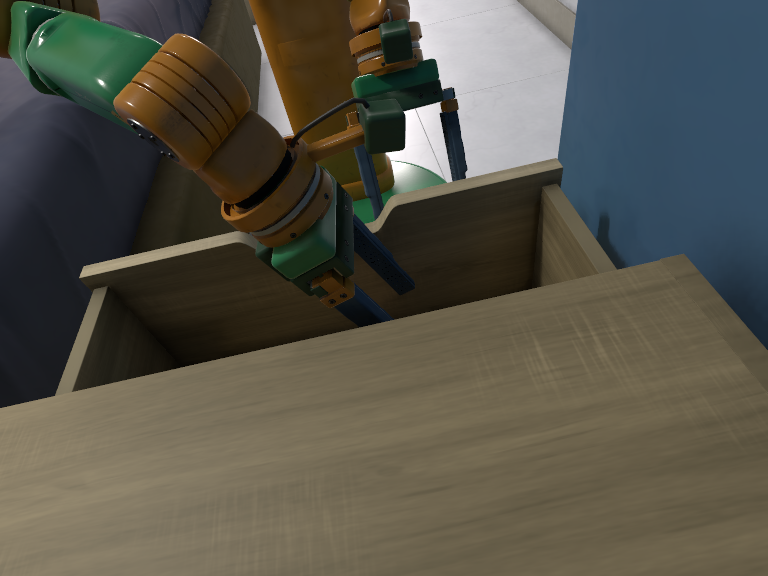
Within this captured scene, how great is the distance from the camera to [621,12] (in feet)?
1.187

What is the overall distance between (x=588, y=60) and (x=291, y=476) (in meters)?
0.424

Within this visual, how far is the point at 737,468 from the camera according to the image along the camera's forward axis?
0.216 metres

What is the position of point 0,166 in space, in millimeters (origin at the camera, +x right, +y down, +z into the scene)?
(-447, -141, 547)

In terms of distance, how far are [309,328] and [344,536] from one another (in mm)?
312

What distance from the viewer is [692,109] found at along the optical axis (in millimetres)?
310

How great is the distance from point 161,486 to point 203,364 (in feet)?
0.255

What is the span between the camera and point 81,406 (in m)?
0.301

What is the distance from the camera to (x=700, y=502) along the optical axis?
210mm

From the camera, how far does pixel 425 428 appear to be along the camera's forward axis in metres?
0.254

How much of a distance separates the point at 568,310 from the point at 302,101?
55.9 cm

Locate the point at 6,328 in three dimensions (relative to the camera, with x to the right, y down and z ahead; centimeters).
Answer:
(-36.4, 3.9, 45.3)

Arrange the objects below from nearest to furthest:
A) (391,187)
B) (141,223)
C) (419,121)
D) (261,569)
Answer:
(261,569) → (141,223) → (391,187) → (419,121)

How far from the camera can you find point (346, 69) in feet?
2.227

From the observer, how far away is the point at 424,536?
0.219 m

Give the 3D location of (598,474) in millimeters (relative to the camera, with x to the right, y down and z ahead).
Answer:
(102, 89, 224)

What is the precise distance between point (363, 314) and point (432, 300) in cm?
20.0

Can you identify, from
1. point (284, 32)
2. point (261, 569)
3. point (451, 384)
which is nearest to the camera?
point (261, 569)

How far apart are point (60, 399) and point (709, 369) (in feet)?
1.281

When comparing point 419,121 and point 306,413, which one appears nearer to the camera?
point 306,413

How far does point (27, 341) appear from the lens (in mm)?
473

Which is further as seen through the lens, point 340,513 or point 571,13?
point 571,13

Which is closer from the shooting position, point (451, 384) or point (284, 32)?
point (451, 384)
